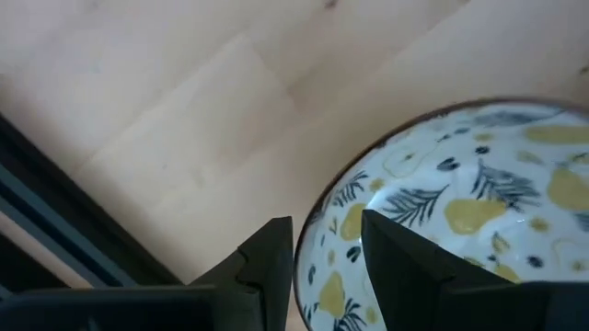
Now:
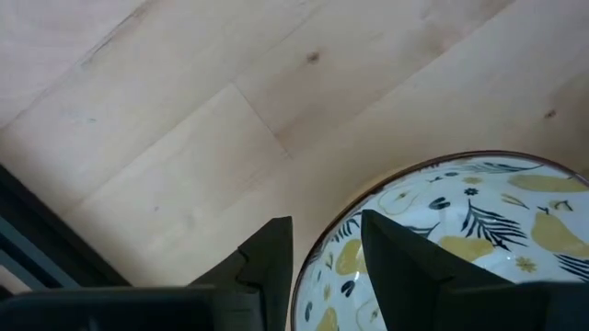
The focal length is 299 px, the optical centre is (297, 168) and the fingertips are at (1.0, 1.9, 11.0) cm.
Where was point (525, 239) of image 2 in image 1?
[540, 199]
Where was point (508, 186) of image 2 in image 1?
[523, 140]
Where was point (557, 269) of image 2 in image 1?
[572, 229]
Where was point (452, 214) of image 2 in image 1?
[462, 176]
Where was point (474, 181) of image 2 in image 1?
[485, 138]
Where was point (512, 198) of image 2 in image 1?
[526, 154]
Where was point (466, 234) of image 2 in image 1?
[476, 197]
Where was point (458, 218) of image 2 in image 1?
[468, 179]
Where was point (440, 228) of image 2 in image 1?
[449, 190]
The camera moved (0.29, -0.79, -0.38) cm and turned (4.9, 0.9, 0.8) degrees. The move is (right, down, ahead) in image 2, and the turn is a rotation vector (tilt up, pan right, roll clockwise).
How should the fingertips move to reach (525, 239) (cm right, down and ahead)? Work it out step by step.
In image 1: (540, 199)
Lens distortion: small
Without the rotation = (540, 199) rotated by (-4.9, -0.9, -0.8) degrees = (536, 221)
Parallax in y = 221 - 239 = -18 px
Pixels from centre = 221 - 168 = 53 px
Depth = (focal length * move down - pixels from centre * move ahead) / parallax = (299 * (-0.79) - 53 * (-0.38)) / (-18) = (-236.21 - (-20.14)) / (-18) = -216.07 / (-18) = 12.0 cm
Right of the camera: about 9.3 cm
Down from the camera: about 2.9 cm
From the fingertips = (right, down, depth) - fingertips = (9.3, 2.9, 12.0) - (1.0, 1.9, 11.0) = (8.3, 1.0, 1.0) cm
Is that point where the fingertips would close? no
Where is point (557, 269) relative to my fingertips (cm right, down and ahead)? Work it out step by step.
In image 1: (572, 229)
Lens distortion: small
Without the rotation = (572, 229) rotated by (-4.9, -0.9, -0.8) degrees = (570, 251)
Parallax in y = 251 - 269 = -18 px
Pixels from centre = 251 - 168 = 83 px
Depth = (focal length * move down - pixels from centre * move ahead) / parallax = (299 * (-0.79) - 83 * (-0.38)) / (-18) = (-236.21 - (-31.54)) / (-18) = -204.67 / (-18) = 11.4 cm
Right of the camera: about 10.1 cm
Down from the camera: about 3.9 cm
From the fingertips = (right, down, depth) - fingertips = (10.1, 3.9, 11.4) - (1.0, 1.9, 11.0) = (9.1, 2.0, 0.4) cm
Is that point where the fingertips would close? no
